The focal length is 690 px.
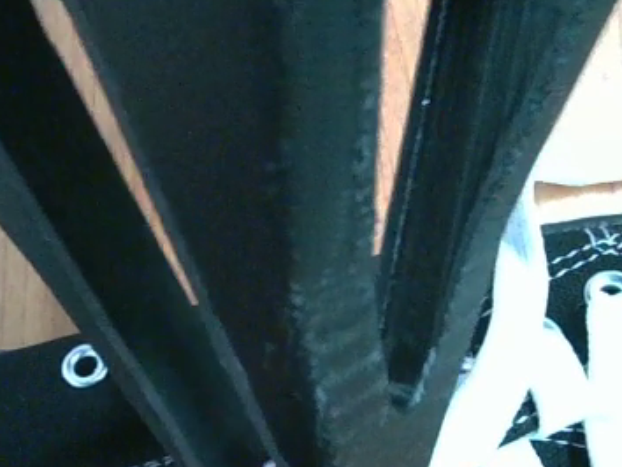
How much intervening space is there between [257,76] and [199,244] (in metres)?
0.016

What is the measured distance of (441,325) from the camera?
69 mm

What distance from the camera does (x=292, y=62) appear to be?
1.44 inches

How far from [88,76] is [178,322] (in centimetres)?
13.4

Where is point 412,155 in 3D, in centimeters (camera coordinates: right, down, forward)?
(1.0, -0.8, 7.0)

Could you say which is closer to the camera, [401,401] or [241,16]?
[241,16]

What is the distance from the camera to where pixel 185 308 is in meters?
0.074

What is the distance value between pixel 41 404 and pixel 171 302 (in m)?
0.068

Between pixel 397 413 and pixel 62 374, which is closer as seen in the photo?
pixel 397 413

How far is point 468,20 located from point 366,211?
28mm

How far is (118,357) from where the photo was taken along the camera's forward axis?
0.068m

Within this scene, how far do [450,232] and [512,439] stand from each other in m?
0.061

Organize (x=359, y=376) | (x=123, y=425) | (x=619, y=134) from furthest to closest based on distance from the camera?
1. (x=619, y=134)
2. (x=123, y=425)
3. (x=359, y=376)

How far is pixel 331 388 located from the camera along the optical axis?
0.055m

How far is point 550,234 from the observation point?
0.140m

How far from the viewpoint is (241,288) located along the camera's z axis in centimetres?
4.8

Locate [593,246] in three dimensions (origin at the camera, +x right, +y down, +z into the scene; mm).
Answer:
(54, 3, 135)

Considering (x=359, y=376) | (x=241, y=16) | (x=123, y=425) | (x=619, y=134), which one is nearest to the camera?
(x=241, y=16)

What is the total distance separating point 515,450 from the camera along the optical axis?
11.7cm

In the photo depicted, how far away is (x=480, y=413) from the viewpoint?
0.351ft

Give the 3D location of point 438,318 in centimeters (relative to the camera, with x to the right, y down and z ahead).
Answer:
(1.3, 0.9, 6.8)

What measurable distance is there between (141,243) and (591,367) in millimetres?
85

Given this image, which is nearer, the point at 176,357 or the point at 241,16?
the point at 241,16
